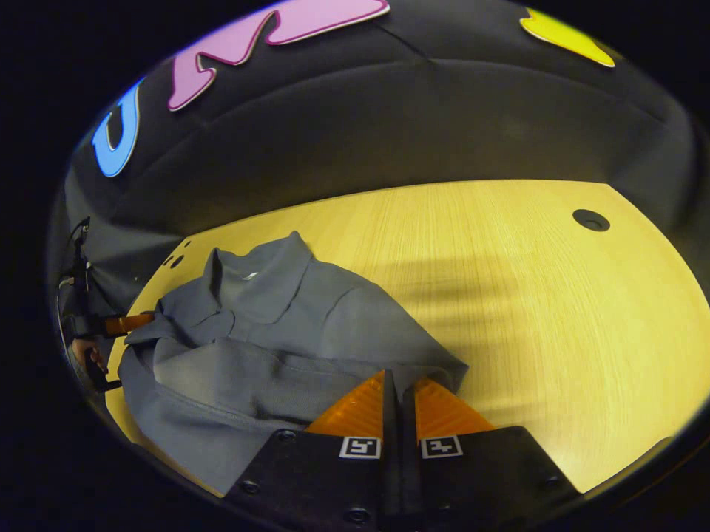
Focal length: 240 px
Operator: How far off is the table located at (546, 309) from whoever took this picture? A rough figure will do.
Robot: around 13 cm
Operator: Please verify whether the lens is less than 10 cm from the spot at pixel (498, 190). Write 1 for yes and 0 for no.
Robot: 0
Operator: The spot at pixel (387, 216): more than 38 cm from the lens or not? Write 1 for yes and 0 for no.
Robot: 0
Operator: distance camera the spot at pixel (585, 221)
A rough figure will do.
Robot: around 18 cm
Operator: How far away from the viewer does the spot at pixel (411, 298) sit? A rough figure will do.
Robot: around 19 cm
